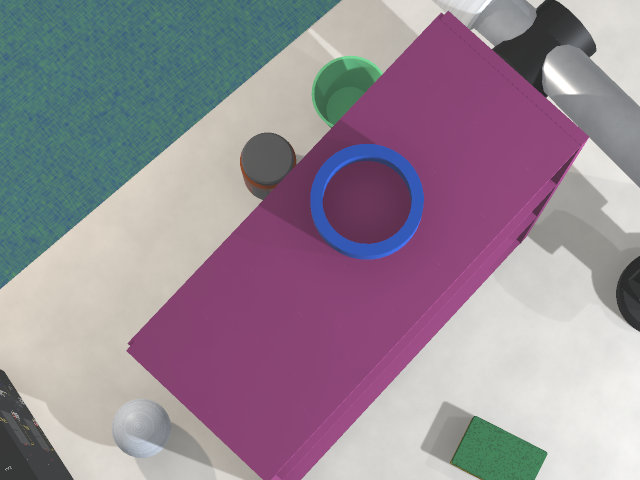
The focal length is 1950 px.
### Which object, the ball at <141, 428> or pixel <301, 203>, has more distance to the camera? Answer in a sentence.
Of the two, the ball at <141, 428> and pixel <301, 203>, the farther is the ball at <141, 428>.

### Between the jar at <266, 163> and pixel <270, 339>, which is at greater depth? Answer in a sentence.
Of the two, the jar at <266, 163> and pixel <270, 339>, the farther is the jar at <266, 163>.

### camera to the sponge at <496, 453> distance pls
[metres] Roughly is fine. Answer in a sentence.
From where the picture was taken, the sponge at <496, 453> is about 2.2 metres away.

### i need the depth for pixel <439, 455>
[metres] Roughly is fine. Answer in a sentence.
The distance between the lens and pixel <439, 455> is 2.2 metres.

